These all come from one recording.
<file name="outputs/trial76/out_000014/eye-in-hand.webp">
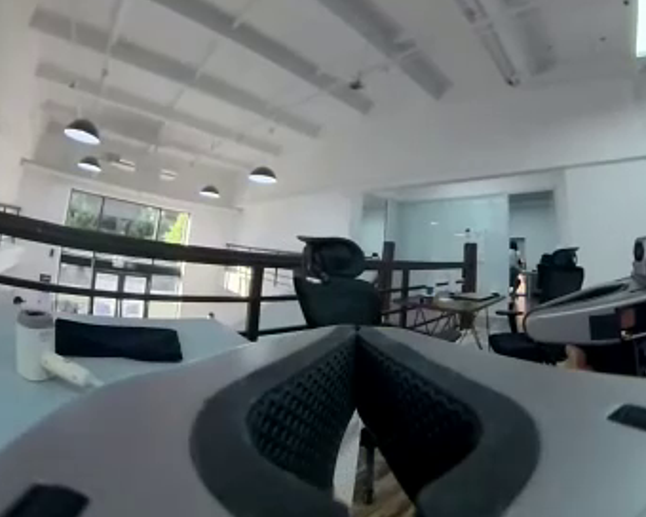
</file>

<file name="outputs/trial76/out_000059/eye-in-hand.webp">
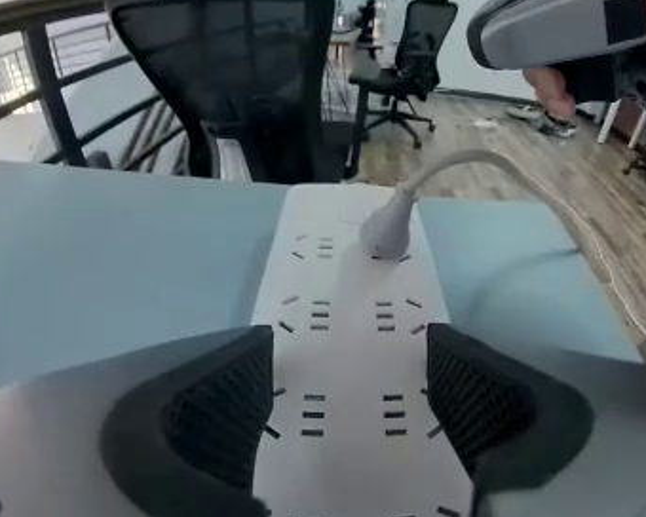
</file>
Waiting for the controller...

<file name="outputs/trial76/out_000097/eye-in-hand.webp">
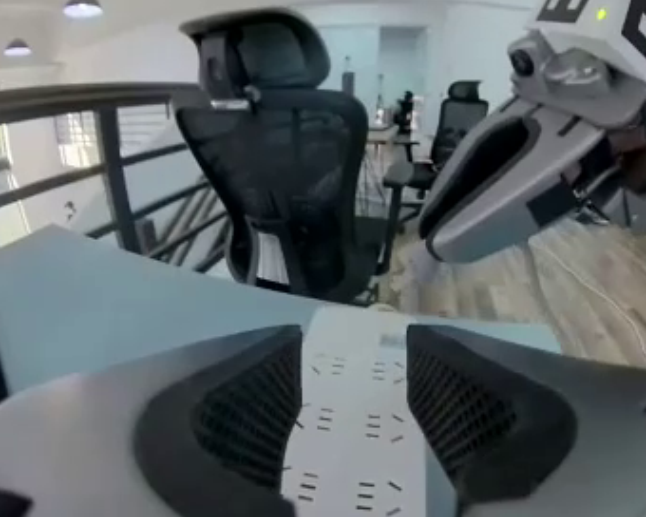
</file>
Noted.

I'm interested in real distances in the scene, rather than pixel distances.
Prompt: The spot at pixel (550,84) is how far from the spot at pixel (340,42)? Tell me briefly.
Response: approx 5.38 meters

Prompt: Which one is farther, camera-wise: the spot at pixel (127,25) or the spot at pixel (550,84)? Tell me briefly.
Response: Probably the spot at pixel (127,25).

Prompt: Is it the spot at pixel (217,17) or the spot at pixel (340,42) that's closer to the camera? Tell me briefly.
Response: The spot at pixel (217,17) is closest.

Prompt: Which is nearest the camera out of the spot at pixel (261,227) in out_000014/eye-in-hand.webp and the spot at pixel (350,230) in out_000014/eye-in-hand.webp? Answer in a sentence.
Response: The spot at pixel (350,230) in out_000014/eye-in-hand.webp is nearer the lens.

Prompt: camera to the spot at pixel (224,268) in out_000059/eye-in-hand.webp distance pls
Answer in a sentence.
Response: The spot at pixel (224,268) in out_000059/eye-in-hand.webp sits about 0.19 meters away.

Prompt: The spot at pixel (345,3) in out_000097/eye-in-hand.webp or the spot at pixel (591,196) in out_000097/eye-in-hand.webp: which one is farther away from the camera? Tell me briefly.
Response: It's the spot at pixel (345,3) in out_000097/eye-in-hand.webp.

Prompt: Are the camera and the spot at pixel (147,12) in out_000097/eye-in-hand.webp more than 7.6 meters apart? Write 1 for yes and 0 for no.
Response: 0

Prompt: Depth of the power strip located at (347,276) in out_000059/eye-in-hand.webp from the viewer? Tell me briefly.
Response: The depth is 0.15 meters.

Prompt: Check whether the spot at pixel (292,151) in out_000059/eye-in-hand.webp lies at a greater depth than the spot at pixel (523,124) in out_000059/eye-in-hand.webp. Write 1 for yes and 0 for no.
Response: 0

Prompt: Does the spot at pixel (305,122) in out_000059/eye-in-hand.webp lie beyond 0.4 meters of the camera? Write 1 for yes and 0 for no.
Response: 1

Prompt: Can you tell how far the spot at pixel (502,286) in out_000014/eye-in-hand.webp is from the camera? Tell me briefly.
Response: 4.67 meters.

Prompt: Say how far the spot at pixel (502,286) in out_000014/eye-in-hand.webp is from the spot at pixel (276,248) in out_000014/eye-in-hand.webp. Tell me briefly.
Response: Straight line: 4.69 meters.

